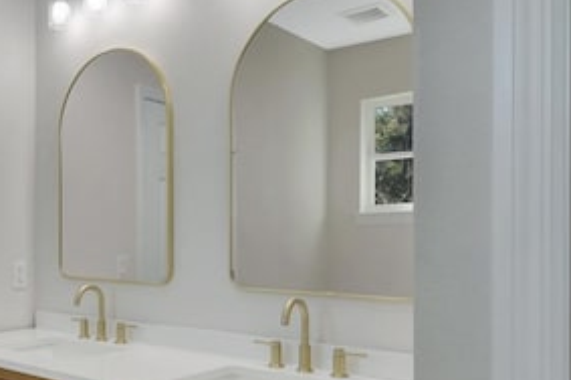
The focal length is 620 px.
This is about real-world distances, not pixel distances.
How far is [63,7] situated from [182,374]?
1.57 metres

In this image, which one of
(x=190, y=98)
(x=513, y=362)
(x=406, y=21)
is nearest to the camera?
(x=513, y=362)

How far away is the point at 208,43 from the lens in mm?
2128

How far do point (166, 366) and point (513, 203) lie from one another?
1166 millimetres

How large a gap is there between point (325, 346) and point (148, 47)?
124cm

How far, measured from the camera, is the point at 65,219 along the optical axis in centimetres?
242

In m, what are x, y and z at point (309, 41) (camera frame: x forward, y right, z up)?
(1.95, 0.05, 0.43)

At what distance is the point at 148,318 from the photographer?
2.17 m

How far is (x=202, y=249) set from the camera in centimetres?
208

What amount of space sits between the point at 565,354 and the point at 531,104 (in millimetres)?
357

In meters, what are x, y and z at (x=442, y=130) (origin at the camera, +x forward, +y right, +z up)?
(1.02, 0.23, 0.08)

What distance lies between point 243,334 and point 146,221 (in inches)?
22.3

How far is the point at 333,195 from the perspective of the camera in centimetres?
186

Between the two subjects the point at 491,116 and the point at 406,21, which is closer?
the point at 491,116

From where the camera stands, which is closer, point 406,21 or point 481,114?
point 481,114

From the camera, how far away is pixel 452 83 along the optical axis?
1.02 metres

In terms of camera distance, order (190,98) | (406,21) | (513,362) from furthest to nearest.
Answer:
(190,98), (406,21), (513,362)

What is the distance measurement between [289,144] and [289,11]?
40 cm

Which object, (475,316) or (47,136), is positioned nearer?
(475,316)

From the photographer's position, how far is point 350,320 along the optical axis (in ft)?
5.89

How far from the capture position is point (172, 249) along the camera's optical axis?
2134mm

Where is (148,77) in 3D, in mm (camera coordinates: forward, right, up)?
(2247, -505, 406)

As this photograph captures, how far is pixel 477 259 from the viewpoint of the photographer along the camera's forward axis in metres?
0.97
